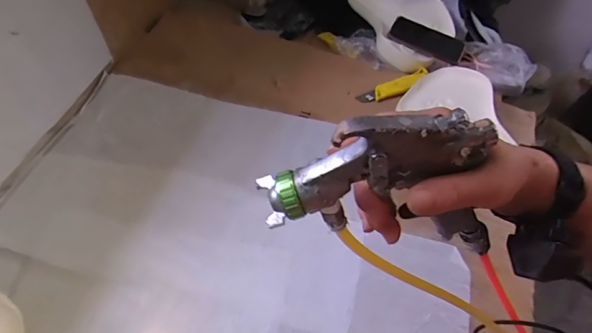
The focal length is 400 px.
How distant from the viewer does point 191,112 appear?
0.740m

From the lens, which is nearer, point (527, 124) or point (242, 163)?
point (242, 163)

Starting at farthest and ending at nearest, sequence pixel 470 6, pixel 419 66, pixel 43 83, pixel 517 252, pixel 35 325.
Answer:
pixel 470 6, pixel 419 66, pixel 43 83, pixel 35 325, pixel 517 252

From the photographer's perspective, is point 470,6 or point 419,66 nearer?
point 419,66

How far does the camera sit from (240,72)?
81.8cm

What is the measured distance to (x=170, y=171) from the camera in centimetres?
70.5

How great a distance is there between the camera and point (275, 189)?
0.795ft

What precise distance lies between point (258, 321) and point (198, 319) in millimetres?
87

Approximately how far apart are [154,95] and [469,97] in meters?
0.630

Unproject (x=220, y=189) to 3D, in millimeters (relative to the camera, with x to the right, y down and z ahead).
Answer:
(-132, 41, 697)

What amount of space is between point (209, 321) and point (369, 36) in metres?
0.698

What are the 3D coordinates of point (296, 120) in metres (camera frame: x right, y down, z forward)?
(0.002, -0.090, 0.771)

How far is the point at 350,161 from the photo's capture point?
223 millimetres

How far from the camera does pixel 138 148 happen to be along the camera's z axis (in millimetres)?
728

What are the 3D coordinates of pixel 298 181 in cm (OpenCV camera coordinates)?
(0.1, 0.9, 23.4)

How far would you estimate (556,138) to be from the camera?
5.378ft

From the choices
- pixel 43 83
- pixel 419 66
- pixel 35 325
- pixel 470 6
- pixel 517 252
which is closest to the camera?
pixel 517 252

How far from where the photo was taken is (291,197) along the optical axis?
233 mm

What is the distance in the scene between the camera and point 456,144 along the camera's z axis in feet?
0.752

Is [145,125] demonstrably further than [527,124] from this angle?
No

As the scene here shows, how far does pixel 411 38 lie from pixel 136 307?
0.770 metres

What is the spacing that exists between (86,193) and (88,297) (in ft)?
0.574

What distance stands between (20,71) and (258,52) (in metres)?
0.414
